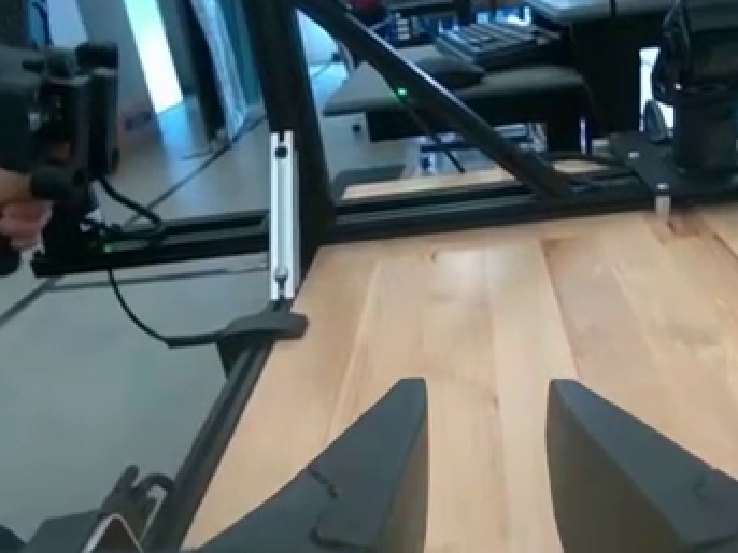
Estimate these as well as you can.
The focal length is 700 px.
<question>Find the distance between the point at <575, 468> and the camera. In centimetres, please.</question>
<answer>8.8</answer>
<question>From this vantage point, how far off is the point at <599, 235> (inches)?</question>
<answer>22.3</answer>
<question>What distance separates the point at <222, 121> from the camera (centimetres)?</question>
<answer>530.1</answer>
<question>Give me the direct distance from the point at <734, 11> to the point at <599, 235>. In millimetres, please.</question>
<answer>202</answer>
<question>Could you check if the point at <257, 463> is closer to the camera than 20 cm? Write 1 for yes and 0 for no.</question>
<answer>0</answer>
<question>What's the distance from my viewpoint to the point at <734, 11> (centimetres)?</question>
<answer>52.4</answer>
